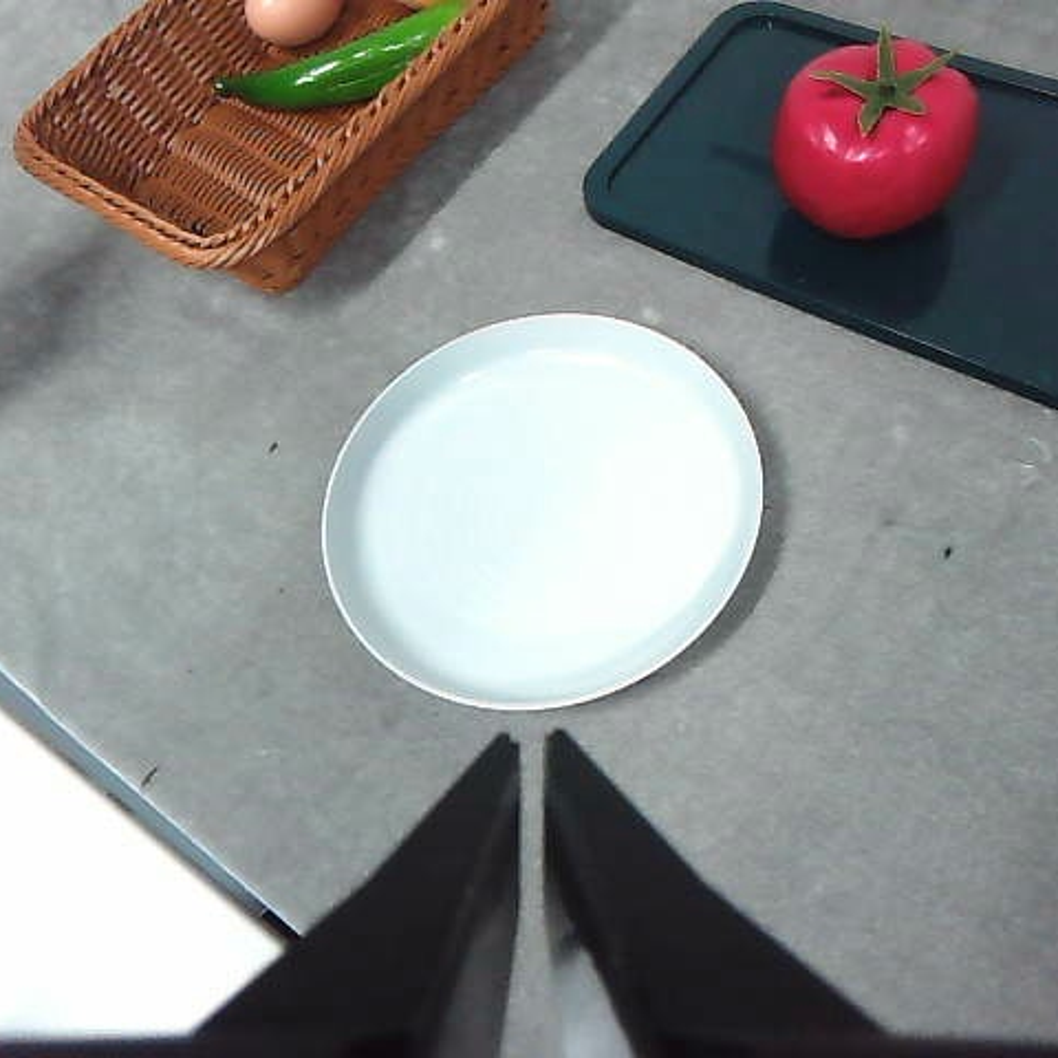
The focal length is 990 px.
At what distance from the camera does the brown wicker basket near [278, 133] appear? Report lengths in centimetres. 56.4 cm
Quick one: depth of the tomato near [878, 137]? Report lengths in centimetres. 39.8 cm
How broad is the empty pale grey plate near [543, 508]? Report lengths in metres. 0.186 m
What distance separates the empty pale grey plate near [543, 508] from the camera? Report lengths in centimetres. 42.2 cm
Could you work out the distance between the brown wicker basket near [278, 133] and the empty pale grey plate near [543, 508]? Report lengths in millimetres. 296 mm
